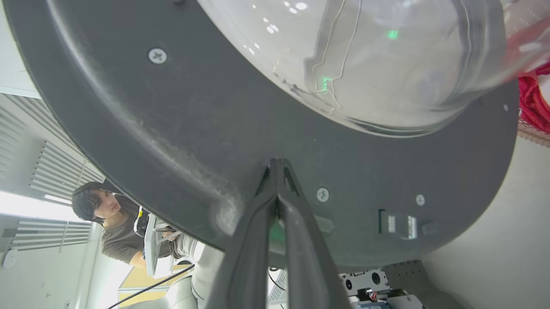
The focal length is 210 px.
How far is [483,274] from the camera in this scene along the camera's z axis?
41.2 cm
